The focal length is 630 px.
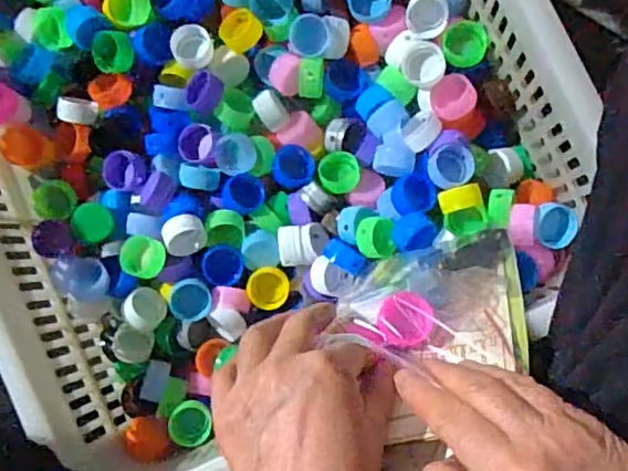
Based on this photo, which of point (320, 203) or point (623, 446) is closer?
point (623, 446)

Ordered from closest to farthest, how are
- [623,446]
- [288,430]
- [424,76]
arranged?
[623,446] → [288,430] → [424,76]

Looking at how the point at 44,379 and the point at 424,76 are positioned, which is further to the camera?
the point at 424,76

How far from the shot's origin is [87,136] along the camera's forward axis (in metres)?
0.513

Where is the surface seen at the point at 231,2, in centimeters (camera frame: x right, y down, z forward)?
(-6.5, -18.5, 50.0)

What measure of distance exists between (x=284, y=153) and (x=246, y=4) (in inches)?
4.73

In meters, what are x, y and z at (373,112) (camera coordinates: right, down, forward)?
(0.048, -0.099, 0.507)

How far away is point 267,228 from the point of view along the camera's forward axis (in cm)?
50.9

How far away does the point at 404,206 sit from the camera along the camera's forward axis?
0.484 meters

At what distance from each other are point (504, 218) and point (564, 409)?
0.739 ft

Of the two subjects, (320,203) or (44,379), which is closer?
(44,379)

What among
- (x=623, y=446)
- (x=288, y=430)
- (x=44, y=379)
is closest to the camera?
(x=623, y=446)

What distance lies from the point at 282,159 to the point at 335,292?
0.116m

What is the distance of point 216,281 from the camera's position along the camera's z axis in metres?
0.500

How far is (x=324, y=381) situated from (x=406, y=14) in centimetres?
31.0

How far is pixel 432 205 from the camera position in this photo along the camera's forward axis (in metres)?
0.492

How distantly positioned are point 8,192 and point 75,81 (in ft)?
0.351

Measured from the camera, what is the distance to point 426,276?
423 millimetres

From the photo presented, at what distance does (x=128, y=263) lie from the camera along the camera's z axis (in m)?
0.486

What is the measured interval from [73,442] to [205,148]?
0.781 ft

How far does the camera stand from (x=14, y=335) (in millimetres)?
434

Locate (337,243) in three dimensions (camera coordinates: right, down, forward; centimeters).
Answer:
(1.8, 0.6, 48.5)

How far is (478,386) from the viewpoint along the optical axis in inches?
11.15
